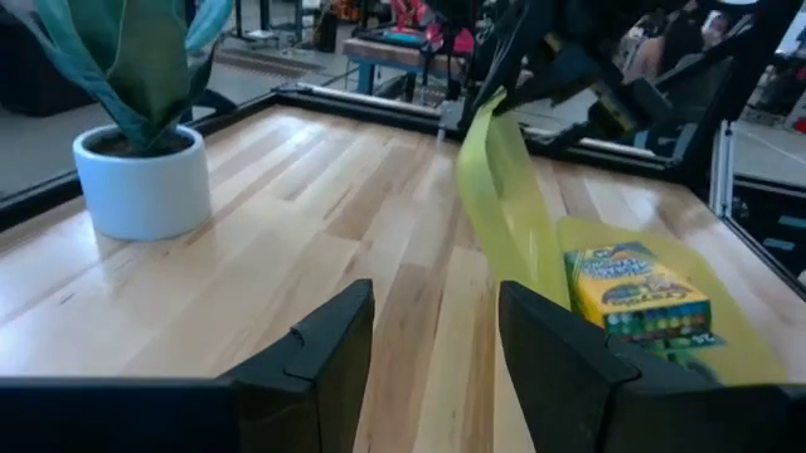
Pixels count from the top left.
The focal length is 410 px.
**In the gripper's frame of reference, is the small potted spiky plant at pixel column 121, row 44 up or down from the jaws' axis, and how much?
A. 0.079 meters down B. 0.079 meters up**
B

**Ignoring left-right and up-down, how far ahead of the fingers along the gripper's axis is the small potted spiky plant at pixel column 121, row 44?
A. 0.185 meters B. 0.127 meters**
A

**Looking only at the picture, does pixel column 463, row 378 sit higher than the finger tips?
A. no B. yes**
A

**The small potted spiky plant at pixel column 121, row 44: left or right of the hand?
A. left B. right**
A

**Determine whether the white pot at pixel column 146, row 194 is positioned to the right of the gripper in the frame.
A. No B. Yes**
A

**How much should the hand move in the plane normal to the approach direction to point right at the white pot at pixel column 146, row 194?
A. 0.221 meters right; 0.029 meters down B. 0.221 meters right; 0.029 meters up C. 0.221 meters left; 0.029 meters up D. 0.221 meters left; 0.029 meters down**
D

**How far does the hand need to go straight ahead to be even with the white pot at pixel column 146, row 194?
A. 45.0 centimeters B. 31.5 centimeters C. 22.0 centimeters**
C

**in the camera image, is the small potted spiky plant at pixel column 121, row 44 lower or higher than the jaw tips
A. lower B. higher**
B

